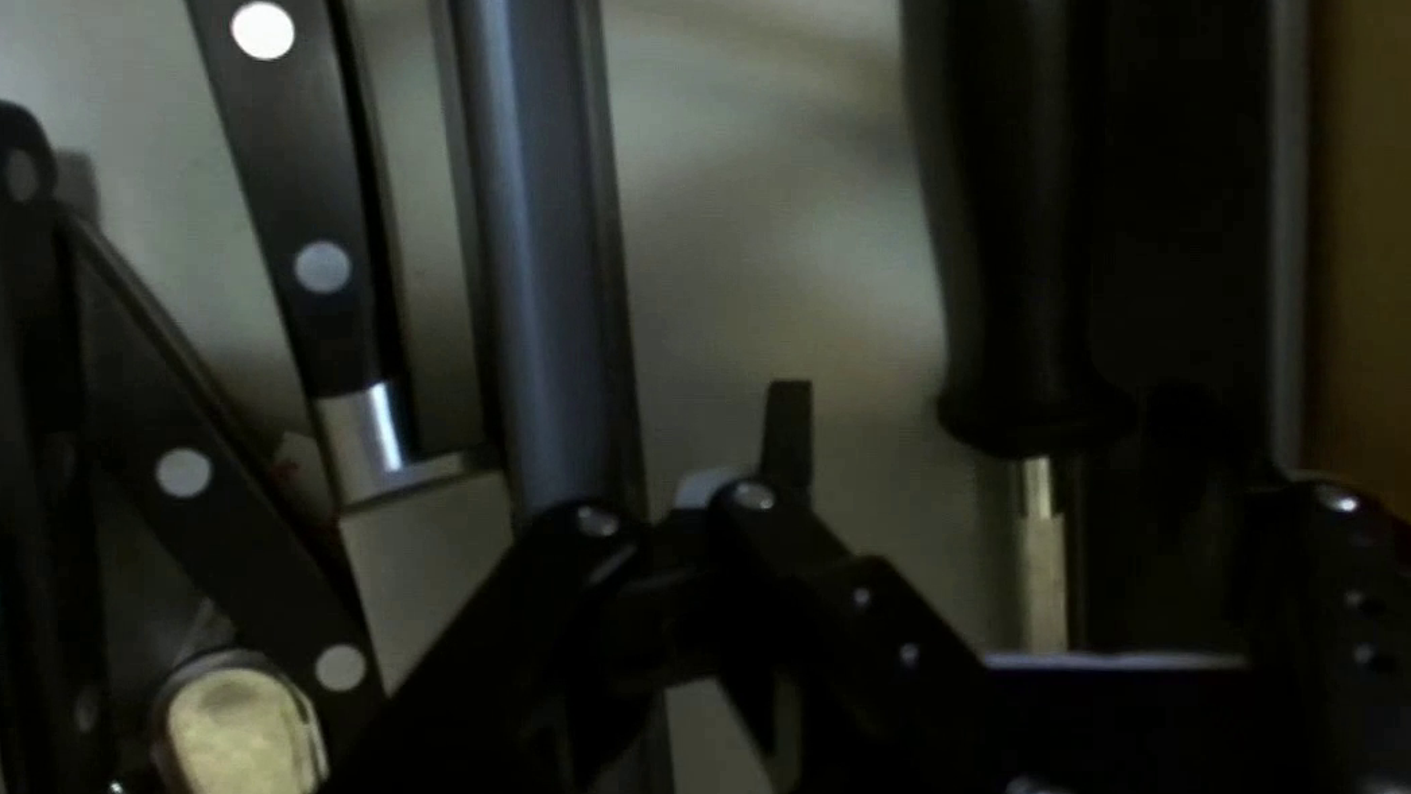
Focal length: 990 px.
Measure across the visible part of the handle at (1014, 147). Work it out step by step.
True span ≈ 3.3 cm
Edges: (918, 153), (1101, 143)
Span in the image = √((1101 - 918)² + (153 - 143)²) = 183 px
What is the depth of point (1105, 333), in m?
0.173
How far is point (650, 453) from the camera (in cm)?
18.2
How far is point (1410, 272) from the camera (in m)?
0.136
